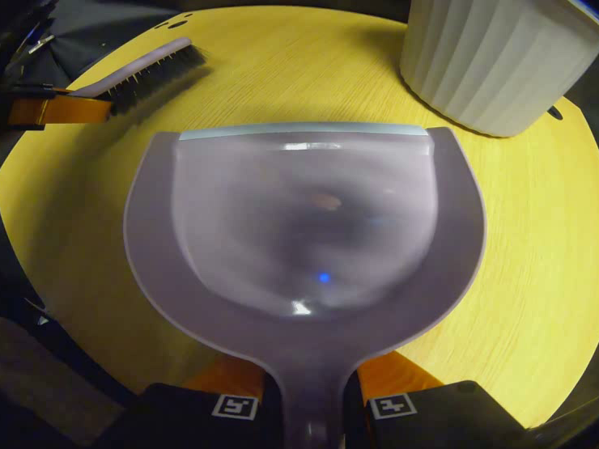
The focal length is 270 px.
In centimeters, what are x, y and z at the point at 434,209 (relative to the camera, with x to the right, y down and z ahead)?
(8.7, -1.1, 15.1)

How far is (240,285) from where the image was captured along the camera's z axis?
14.5 centimetres

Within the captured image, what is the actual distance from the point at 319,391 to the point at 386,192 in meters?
0.131

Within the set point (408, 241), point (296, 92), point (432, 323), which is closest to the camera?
point (432, 323)

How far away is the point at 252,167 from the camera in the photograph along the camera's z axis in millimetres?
162

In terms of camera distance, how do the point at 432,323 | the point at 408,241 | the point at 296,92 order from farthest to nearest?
the point at 296,92
the point at 408,241
the point at 432,323

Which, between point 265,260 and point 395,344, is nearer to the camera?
point 395,344

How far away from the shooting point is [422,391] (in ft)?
0.211

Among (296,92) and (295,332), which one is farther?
(296,92)

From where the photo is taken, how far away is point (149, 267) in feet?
0.374

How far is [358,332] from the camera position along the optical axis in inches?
4.59

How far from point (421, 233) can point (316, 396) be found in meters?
0.119

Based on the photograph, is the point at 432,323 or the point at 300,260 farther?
the point at 300,260

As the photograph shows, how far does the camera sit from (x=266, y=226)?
15.5 cm

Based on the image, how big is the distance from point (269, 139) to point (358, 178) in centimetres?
6.4

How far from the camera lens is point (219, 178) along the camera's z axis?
0.162 metres

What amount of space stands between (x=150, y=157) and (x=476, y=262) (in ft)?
0.647

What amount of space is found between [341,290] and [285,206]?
66mm

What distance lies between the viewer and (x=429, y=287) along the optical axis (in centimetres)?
12.1

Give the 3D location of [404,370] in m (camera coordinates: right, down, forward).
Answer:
(0.043, 0.070, 0.087)

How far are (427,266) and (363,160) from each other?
8.4 centimetres

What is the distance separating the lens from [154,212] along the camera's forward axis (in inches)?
5.43

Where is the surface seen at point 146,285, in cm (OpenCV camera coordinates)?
(-7.1, 3.2, 10.2)
